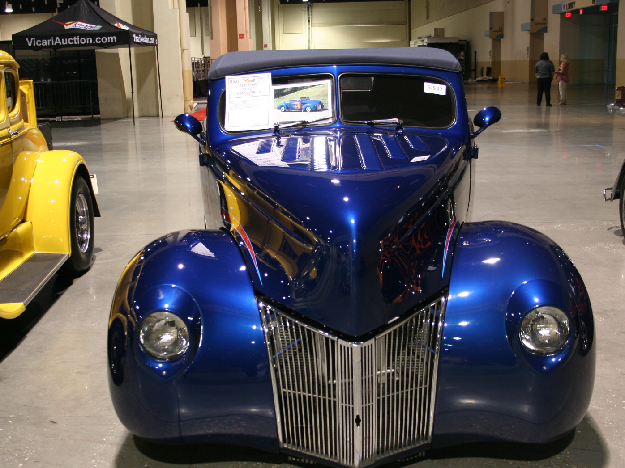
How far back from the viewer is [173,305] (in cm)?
216

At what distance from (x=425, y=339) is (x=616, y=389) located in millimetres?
1329

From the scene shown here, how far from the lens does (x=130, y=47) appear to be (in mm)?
16373

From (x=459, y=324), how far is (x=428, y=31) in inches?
1980

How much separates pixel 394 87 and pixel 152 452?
2.16 m

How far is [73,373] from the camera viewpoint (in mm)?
3240

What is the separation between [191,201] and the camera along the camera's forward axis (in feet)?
23.3

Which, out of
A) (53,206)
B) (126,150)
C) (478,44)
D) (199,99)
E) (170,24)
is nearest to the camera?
(53,206)

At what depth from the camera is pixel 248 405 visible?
7.11 feet

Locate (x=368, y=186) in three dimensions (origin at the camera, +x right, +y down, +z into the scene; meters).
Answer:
(0.21, -0.17, 2.34)

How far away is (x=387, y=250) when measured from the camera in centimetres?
216

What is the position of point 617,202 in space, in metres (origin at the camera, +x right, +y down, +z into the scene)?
(3.16, -0.33, 6.58)

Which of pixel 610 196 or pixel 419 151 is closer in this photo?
pixel 419 151

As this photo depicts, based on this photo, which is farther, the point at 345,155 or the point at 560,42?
the point at 560,42

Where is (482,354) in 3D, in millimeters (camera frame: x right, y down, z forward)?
(570, 405, 2124)

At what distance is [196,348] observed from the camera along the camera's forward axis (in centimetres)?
215

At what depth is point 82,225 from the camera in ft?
16.0

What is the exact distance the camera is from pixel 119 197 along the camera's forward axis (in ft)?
24.6

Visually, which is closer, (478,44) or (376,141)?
(376,141)

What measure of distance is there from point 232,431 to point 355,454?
17.1 inches

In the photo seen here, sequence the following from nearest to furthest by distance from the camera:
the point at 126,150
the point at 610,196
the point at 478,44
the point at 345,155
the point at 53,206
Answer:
the point at 345,155 → the point at 53,206 → the point at 610,196 → the point at 126,150 → the point at 478,44

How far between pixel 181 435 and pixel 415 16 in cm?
5509

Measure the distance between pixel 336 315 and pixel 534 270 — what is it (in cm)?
75
